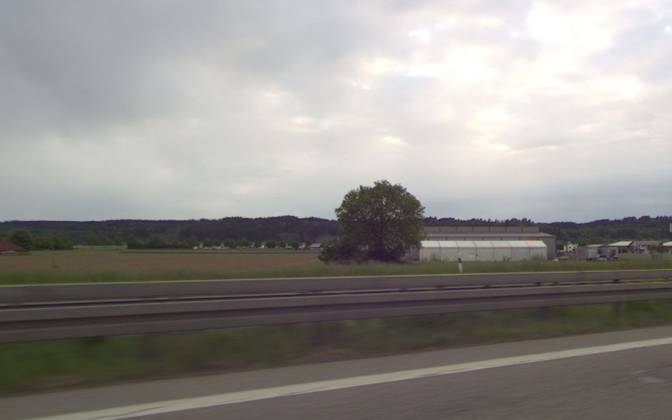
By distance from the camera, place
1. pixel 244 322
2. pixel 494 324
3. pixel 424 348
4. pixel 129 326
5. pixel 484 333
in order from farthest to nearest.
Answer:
pixel 494 324 → pixel 484 333 → pixel 424 348 → pixel 244 322 → pixel 129 326

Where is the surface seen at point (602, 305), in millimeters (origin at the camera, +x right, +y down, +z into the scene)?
(5398, 1860, 10584)

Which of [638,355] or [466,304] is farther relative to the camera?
[466,304]

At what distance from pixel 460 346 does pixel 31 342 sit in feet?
15.9

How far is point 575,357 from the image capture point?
256 inches

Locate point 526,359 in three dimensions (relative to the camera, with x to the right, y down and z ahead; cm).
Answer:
(233, 176, 648)

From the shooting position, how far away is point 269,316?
6657mm

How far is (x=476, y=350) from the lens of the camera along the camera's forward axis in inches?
274

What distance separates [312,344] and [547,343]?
3279mm

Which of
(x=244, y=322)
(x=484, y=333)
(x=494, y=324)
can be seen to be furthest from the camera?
(x=494, y=324)

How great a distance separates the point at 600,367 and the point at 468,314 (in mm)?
3149

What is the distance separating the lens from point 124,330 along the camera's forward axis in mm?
5983

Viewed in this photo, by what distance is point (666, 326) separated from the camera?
29.2ft

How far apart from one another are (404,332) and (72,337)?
13.6 ft

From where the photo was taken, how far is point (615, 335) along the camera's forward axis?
814 centimetres

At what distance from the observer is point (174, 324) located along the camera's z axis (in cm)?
623

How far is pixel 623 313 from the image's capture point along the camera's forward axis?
9.17 m

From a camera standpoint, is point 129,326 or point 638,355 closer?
point 129,326

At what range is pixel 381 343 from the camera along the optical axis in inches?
280

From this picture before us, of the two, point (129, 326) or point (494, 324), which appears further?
point (494, 324)

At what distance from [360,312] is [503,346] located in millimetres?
2032

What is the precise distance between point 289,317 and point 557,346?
11.9ft

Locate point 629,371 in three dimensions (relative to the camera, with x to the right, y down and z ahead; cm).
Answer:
(329, 174, 580)
